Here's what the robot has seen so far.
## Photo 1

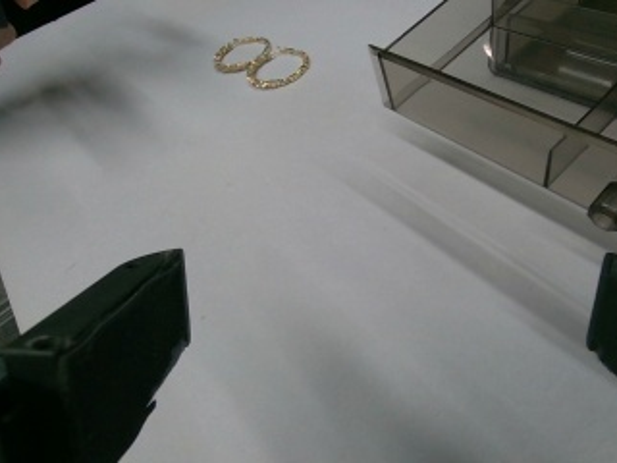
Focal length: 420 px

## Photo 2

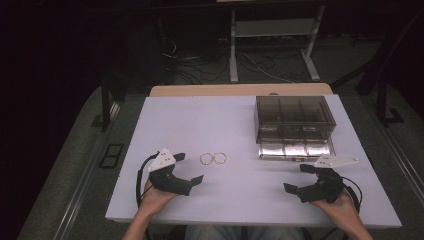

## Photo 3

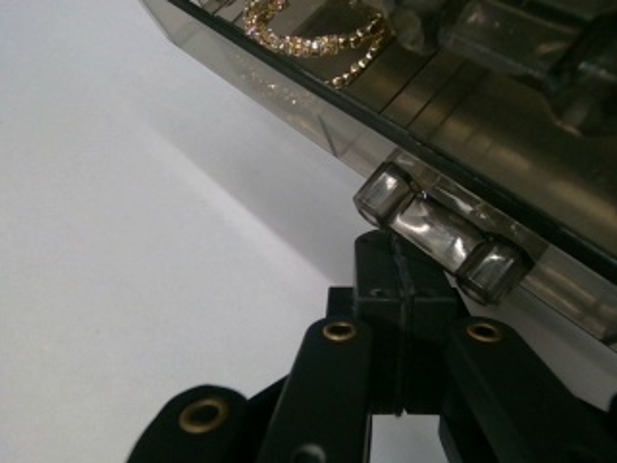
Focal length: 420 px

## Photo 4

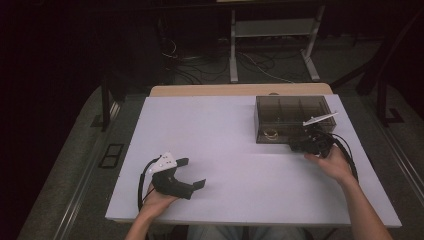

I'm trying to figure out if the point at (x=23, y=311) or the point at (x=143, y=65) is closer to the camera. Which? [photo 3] The nearer one is the point at (x=23, y=311).
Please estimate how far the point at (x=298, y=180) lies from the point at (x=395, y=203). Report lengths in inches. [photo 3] Close to 3 inches.
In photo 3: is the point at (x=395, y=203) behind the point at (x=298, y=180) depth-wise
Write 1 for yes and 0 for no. 0
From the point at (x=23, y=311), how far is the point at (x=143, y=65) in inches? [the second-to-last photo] Best guess: 5 inches.
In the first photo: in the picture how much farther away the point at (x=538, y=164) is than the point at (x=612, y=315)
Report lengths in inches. Close to 2 inches.
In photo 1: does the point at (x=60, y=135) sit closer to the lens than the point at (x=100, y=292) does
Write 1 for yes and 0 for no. 0
